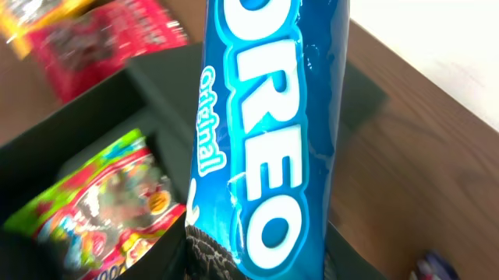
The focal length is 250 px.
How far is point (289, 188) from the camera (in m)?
0.066
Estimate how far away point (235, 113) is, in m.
0.069
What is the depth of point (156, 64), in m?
0.247
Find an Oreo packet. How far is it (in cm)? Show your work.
Location: (270, 81)
Endpoints: (196, 131), (335, 145)
Span in pixels = sqrt((335 - 196)**2 + (145 - 131)**2) = 140 px
Actual span ~ 4.1 cm
Distance from the camera = focal length * actual span / span in pixels = 250 * 4.1 / 140 = 7.3 cm
